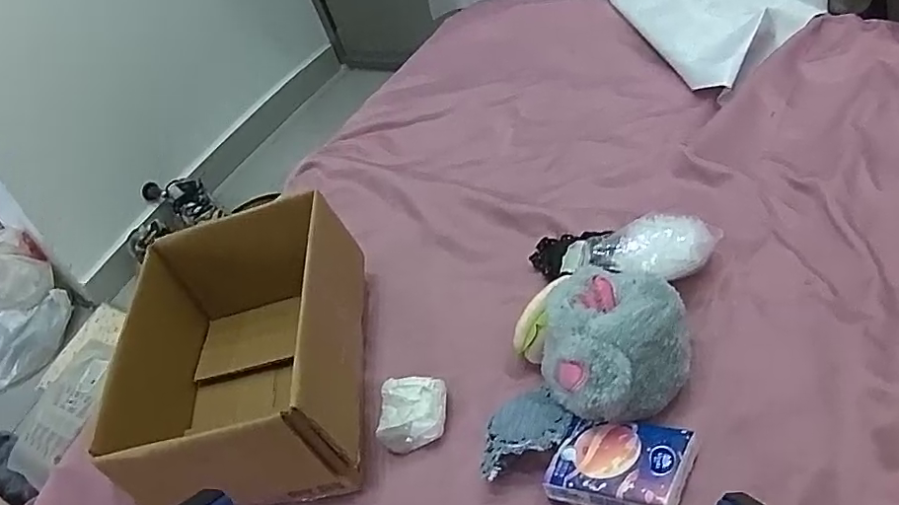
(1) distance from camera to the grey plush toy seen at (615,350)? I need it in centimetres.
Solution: The camera is 38.4 cm from the grey plush toy seen at (615,350).
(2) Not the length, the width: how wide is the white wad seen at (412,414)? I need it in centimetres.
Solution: That'd be about 4.4 cm.
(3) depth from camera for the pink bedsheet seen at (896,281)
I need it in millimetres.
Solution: Around 417 mm.
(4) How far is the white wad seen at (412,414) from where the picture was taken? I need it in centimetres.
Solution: Roughly 45.9 cm.
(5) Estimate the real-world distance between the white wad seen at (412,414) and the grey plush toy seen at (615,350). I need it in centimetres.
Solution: My estimate is 14.2 cm.
